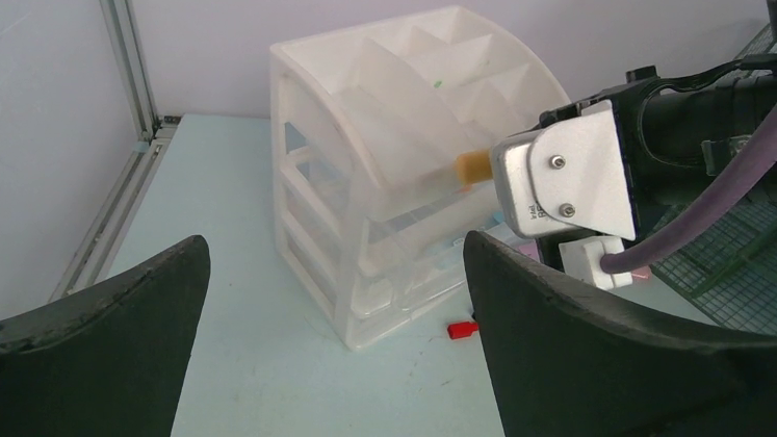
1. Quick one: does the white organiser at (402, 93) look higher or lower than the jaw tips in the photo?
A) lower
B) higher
B
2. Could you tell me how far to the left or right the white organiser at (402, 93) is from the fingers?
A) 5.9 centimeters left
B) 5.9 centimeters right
B
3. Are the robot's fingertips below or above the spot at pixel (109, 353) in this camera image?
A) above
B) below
A
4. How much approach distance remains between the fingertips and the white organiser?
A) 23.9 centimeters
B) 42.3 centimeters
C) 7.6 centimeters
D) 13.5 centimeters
A
